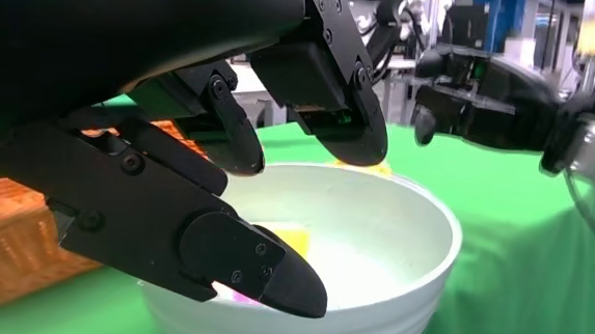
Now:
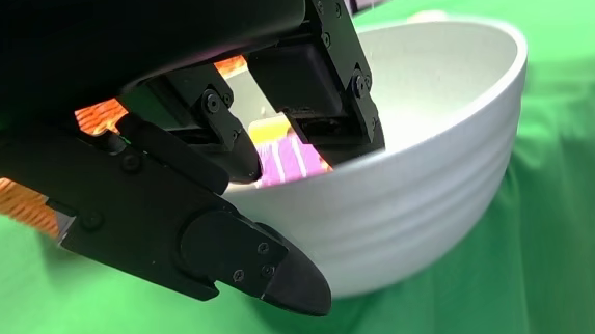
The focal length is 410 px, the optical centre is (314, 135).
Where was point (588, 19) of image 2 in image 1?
[483, 190]
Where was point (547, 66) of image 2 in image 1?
hidden
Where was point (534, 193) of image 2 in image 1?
[432, 332]
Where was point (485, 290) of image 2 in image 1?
out of view
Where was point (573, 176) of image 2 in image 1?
[462, 325]
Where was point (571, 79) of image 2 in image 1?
[467, 240]
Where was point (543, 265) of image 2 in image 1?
out of view
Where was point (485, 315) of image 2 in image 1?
out of view
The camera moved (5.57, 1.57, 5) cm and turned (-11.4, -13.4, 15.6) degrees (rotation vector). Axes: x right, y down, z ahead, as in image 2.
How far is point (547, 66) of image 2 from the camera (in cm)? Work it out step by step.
Match in image 1: hidden, so can't triangulate
Depth: about 37.3 cm
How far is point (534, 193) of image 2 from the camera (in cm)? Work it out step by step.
Match in image 1: (432, 332)
Lens distortion: small
With the camera's turn undone = (432, 332) rotated by (11.4, 13.4, -15.6) degrees = (574, 203)
Shift in x = 574 - 534 = 40 px
Pixels from centre = 574 - 314 = 260 px
Depth = (focal length * move right - pixels from centre * move ahead) / shift = (410 * 5.57 - 260 * 5) / 40 = (2283.7 - 1300) / 40 = 983.7 / 40 = 24.6 cm
